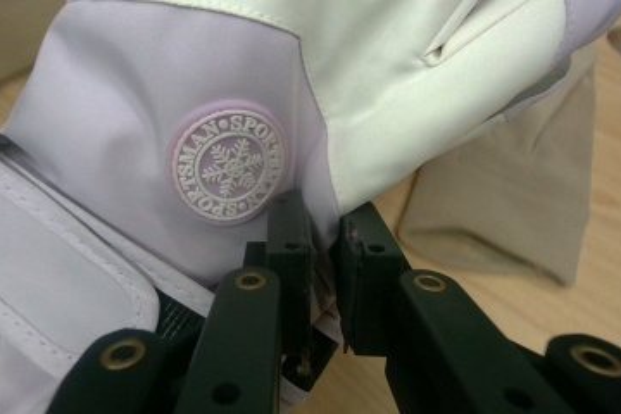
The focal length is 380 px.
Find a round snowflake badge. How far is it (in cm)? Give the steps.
Position in the image: (228, 164)
Edges: (195, 211), (261, 112)
Size in the image = √((261 - 195)² + (211 - 112)²) = 119 px
Actual size ≈ 2.8 cm
Depth = focal length × actual size / size in the image = 380 × 2.8 / 119 = 8.9 cm
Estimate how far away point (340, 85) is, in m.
0.093
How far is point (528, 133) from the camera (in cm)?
23.2
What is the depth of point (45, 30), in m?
0.237
